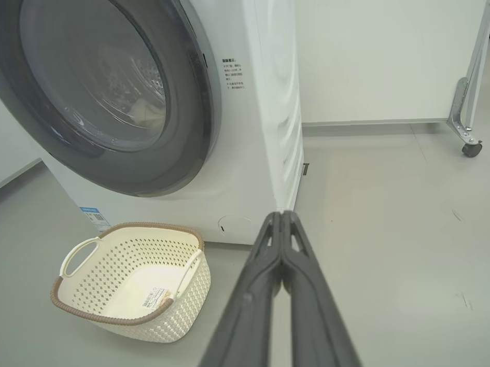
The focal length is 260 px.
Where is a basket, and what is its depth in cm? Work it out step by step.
Location: (135, 288)
Edges: (72, 249), (203, 301)
Span in pixels = sqrt((203 - 72)^2 + (301 - 249)^2) = 141 px
True span: about 31.2 cm
Distance = focal length * true span / span in pixels = 260 * 31.2 / 141 = 57.5 cm
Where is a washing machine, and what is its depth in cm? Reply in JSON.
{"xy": [172, 94], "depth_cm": 41.5}
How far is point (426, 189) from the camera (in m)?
0.80
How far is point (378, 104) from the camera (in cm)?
104.5
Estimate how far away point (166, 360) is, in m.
0.49
